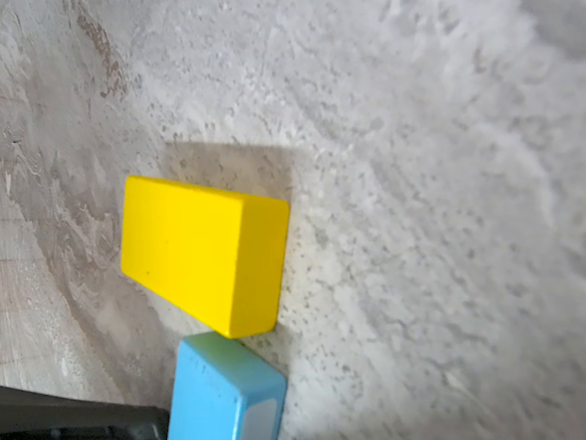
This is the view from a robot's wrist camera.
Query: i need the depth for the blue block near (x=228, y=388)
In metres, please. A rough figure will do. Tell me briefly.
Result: Looking through the camera, the blue block near (x=228, y=388) is about 0.09 m away.
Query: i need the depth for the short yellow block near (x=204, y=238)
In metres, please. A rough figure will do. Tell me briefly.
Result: Looking through the camera, the short yellow block near (x=204, y=238) is about 0.09 m away.
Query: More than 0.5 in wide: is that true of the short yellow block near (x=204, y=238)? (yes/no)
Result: yes
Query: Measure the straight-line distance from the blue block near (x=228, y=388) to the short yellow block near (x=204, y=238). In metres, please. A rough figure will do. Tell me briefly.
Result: Straight-line distance, the blue block near (x=228, y=388) to the short yellow block near (x=204, y=238): 0.03 m.
